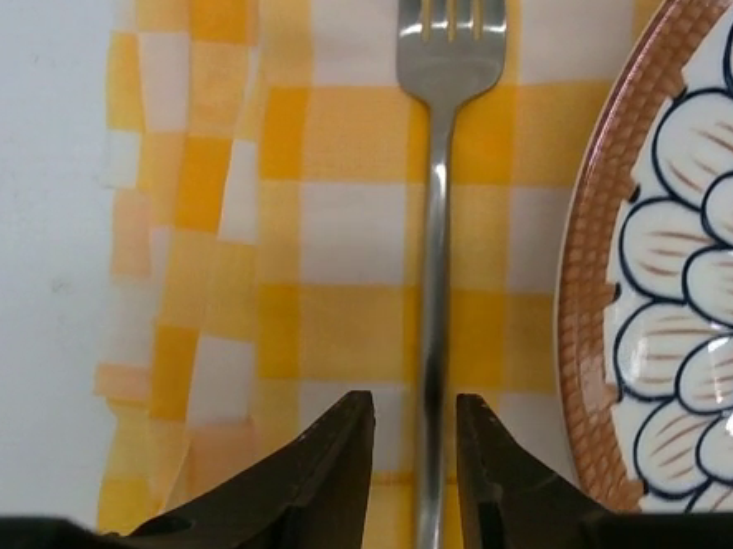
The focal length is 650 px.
Question: Side of the cloth @ (268, 143) with respect to the end effector: left or right?
Answer: left

Question: how far do I still have to push forward to be even with the cloth @ (268, 143)
[centimetres] Round it. Digits only.
Answer: 6

Question: Check whether the silver fork @ (452, 17) sits less than 13 cm away from the jaw tips. True or false?
Answer: true

